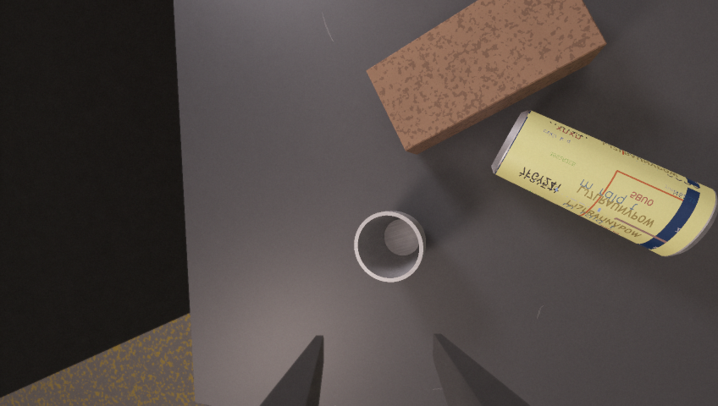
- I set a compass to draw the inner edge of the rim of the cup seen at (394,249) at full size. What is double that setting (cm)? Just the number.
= 4.9
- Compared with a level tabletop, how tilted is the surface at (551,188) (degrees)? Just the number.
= 45
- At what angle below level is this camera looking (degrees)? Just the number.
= 71
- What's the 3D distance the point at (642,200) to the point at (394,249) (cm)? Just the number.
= 18.8
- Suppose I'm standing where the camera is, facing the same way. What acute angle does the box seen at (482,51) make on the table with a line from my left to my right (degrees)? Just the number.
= 27
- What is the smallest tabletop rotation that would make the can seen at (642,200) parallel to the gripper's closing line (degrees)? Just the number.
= 28
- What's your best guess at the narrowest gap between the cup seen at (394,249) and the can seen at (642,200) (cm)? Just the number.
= 7.0
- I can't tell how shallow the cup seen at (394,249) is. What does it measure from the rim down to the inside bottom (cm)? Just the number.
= 5.2
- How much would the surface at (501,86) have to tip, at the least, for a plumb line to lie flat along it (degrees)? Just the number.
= 90
